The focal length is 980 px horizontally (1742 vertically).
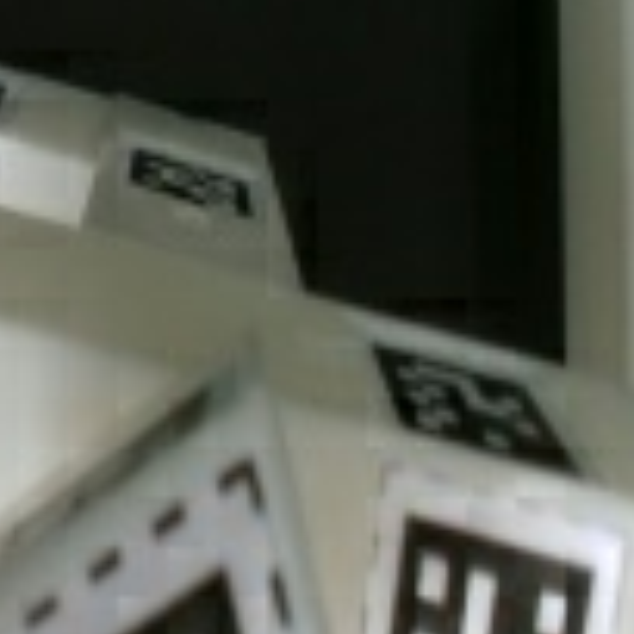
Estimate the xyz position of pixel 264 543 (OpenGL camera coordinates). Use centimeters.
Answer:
(-0.3, -0.8, -6.0)

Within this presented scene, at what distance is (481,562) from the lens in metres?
0.102

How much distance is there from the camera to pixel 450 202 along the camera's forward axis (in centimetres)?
19.9

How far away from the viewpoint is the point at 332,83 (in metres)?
0.193

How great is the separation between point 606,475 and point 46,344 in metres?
0.058

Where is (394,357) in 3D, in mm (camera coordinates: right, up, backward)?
(9, -3, -116)

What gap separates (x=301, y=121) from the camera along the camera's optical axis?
0.193 m

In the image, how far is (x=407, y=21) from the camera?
19.4 cm

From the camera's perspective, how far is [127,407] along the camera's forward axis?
0.296ft

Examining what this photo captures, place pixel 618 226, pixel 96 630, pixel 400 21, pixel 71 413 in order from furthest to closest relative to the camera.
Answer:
pixel 400 21
pixel 618 226
pixel 71 413
pixel 96 630

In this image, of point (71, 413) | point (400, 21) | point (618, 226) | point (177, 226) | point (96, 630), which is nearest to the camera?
point (96, 630)

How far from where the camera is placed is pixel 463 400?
11.2cm

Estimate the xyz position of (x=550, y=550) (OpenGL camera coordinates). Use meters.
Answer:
(0.023, -0.013, -0.103)

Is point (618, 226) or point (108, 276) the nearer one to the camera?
point (108, 276)

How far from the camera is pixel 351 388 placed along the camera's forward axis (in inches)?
4.13

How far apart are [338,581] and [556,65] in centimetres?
11.6

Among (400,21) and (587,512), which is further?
(400,21)

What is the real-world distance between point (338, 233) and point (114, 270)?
96 mm

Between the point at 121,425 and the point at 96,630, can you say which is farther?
the point at 121,425

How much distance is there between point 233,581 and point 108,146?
10.2 cm

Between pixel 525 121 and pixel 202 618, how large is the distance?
15.1cm

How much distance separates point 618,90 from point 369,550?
8.9 centimetres

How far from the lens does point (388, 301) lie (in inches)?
7.88
